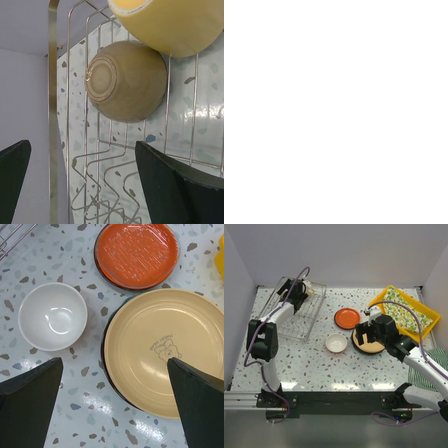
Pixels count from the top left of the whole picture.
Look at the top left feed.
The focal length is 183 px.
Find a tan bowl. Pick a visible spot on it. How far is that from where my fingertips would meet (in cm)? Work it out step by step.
Where the fingertips would meet: at (82, 143), depth: about 14.8 cm
Tan bowl: at (127, 79), depth: about 20.0 cm
Forward = object depth - fingertip depth = 20.0 - 14.8 = 5.2 cm
Right of the fingertips: about 4.6 cm
Down from the fingertips: about -6.1 cm
Distance = sqrt(forward^2 + right^2 + down^2) = sqrt(5.2^2 + 4.6^2 + (-6.1)^2) = 9.2 cm
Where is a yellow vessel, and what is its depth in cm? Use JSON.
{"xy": [176, 21], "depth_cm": 12.9}
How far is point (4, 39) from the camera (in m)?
0.391
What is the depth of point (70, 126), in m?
0.407
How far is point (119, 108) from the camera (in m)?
0.216
